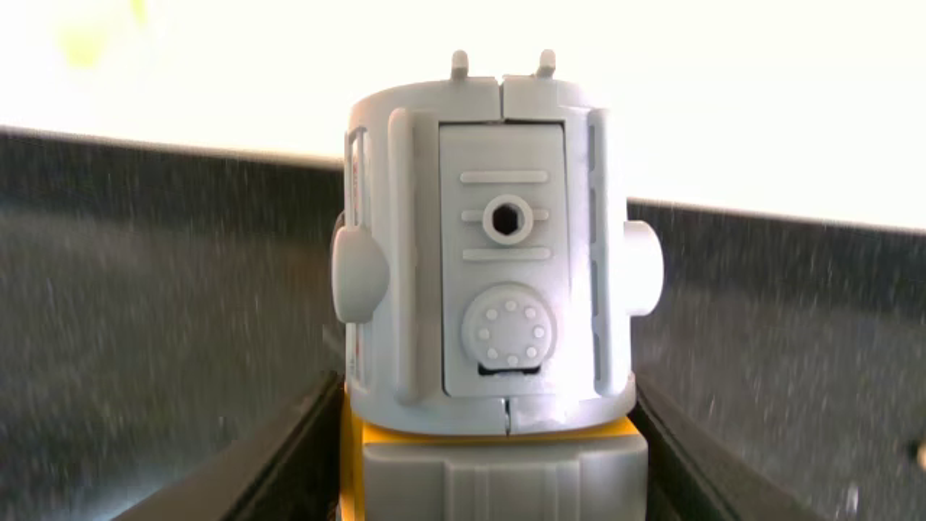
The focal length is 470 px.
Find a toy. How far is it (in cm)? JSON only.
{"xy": [497, 268], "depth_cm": 7.0}
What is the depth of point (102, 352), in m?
0.260
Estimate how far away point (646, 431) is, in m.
0.074
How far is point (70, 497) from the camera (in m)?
0.240
